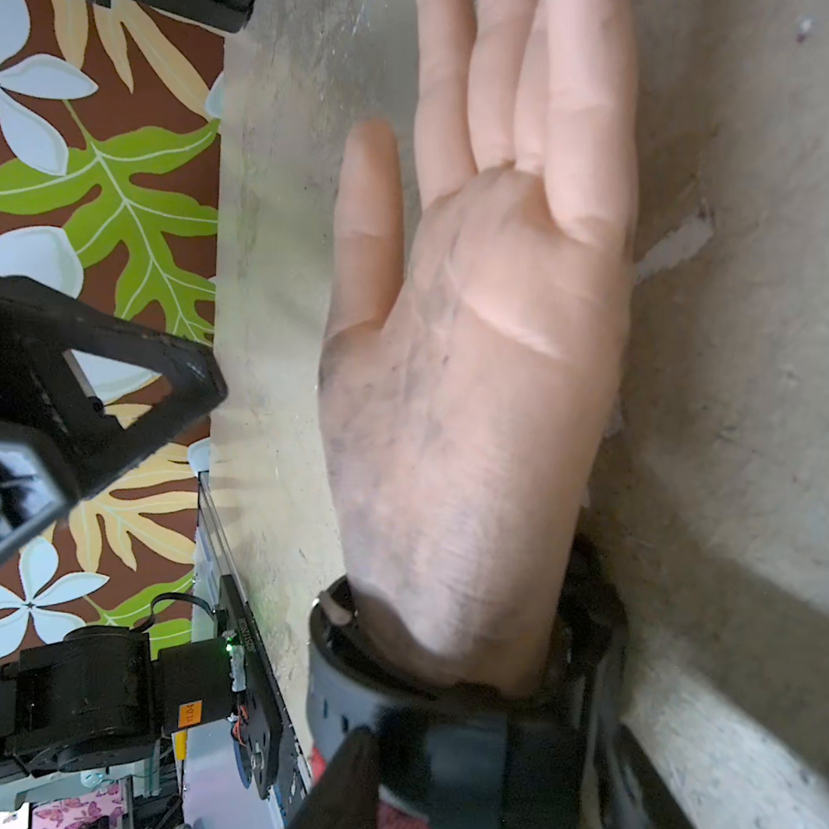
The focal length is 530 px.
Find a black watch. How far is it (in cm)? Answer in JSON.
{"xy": [480, 757], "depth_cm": 8.9}
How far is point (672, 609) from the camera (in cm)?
11.8
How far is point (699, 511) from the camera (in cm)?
11.2
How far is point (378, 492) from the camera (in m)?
0.114
